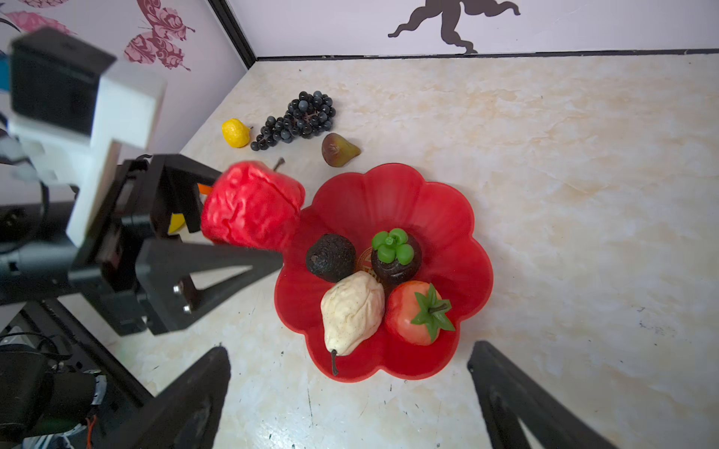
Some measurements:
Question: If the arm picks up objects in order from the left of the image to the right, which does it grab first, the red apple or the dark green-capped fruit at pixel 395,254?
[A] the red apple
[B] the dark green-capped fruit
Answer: [A] the red apple

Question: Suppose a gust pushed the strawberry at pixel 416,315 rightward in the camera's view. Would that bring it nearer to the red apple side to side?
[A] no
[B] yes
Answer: [A] no

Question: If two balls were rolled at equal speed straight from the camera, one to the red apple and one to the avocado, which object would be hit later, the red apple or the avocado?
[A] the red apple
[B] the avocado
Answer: [B] the avocado

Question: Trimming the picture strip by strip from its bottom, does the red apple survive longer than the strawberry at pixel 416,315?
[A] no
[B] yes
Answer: [B] yes

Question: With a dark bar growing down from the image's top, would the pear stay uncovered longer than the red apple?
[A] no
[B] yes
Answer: [B] yes

